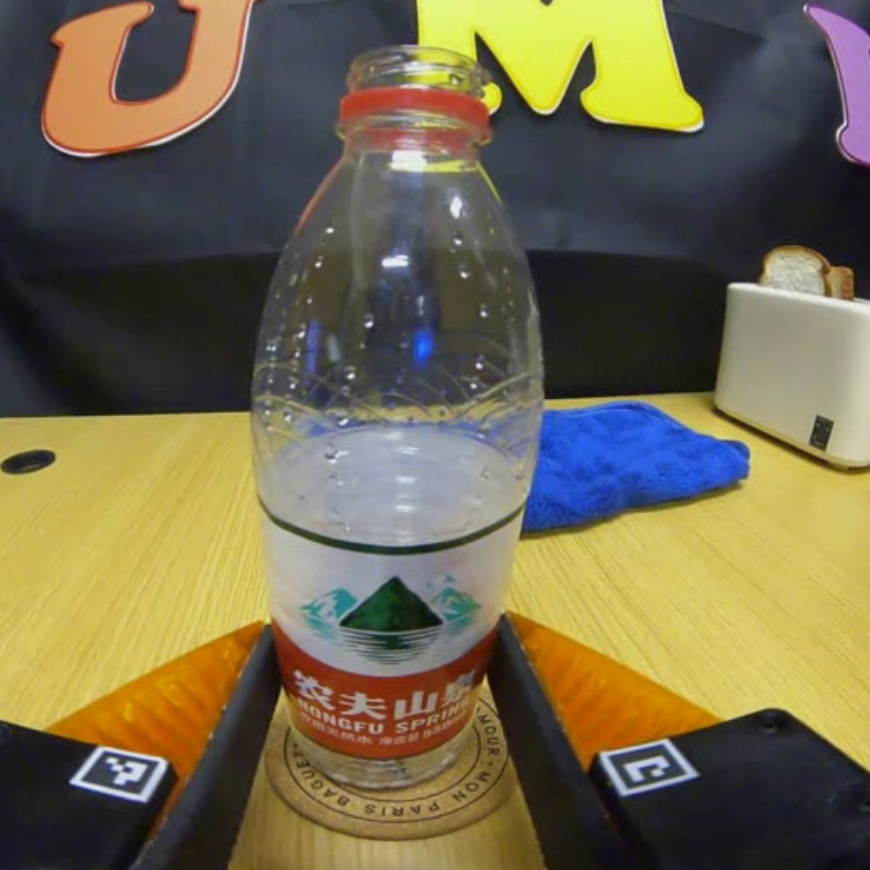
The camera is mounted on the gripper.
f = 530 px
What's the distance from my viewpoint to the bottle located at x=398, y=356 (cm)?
8.7 centimetres
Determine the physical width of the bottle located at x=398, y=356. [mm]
55 millimetres
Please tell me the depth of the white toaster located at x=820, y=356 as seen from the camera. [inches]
13.0 inches
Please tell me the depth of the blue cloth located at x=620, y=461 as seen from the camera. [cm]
32.3 centimetres
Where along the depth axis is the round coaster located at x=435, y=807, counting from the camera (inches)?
4.6 inches
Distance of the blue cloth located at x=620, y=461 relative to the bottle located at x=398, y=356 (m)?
0.282 metres
